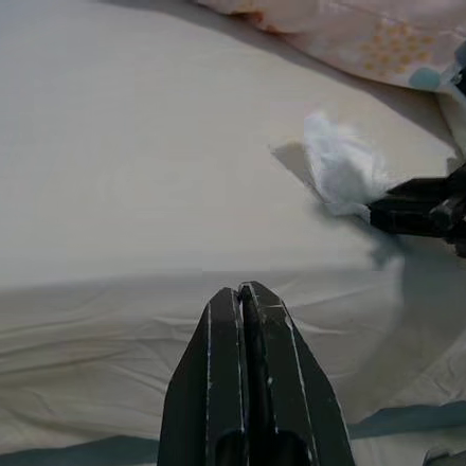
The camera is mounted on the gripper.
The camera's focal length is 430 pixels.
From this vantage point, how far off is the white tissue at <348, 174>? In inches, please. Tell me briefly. The white tissue at <348, 174> is at a depth of 13.4 inches.
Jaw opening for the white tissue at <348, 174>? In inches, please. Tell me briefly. A grasp on the white tissue at <348, 174> requires a jaw opening of about 3.0 inches.
